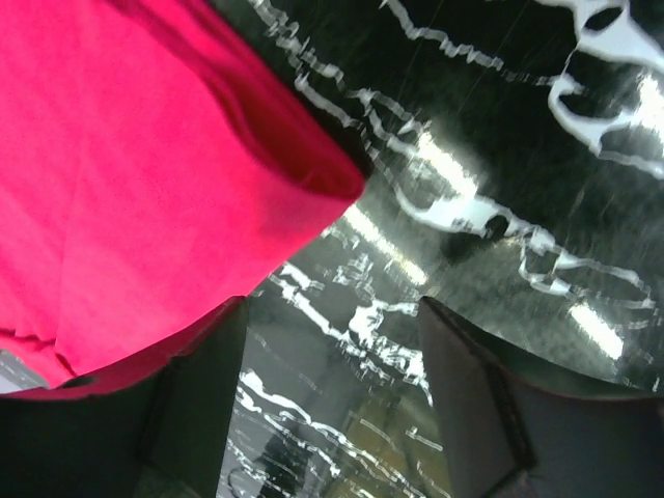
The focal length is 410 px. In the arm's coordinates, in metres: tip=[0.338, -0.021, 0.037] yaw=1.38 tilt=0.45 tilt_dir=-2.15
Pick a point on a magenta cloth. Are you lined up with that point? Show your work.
Magenta cloth: pixel (167, 173)
Where the gripper would land: (361, 257)
Gap right in the image ≈ -0.092 m
Gap up in the image ≈ 0.022 m
Image right, in the arm's axes = (cos(yaw), sin(yaw)) = (cos(1.38), sin(1.38)) = (0.190, 0.982)
Image up, in the arm's axes = (-sin(yaw), cos(yaw)) = (-0.982, 0.190)
Move = gap right · image right + gap up · image up = -0.092 · (0.190, 0.982) + 0.022 · (-0.982, 0.190) = (-0.039, -0.086) m
New position = tip + move = (0.338, -0.021) + (-0.039, -0.086) = (0.299, -0.107) m
Distance to move = √((-0.039)² + (-0.086)²) = 0.094 m
Lined up (within 0.02 m)? 0.094 ≥ 0.02, so no
